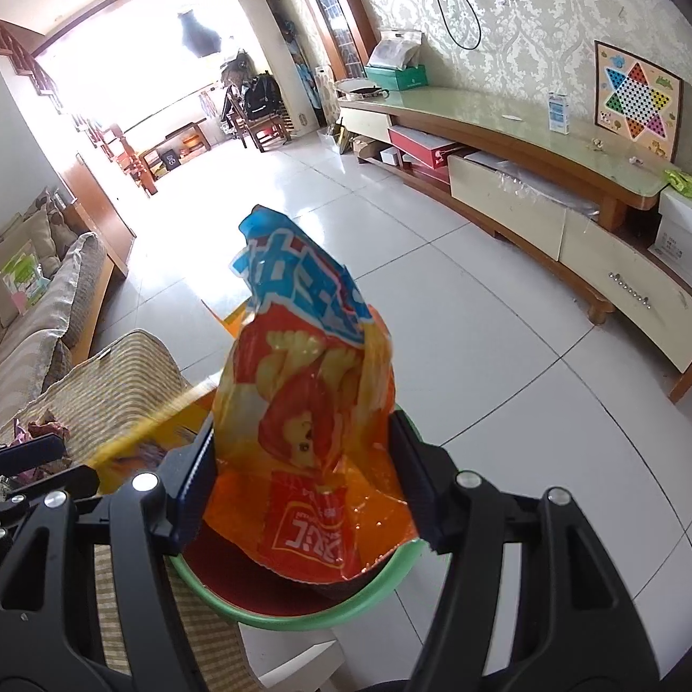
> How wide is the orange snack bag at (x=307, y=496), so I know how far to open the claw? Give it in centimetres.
Approx. 5.6 centimetres
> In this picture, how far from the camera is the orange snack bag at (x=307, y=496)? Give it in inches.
Approx. 3.7 inches
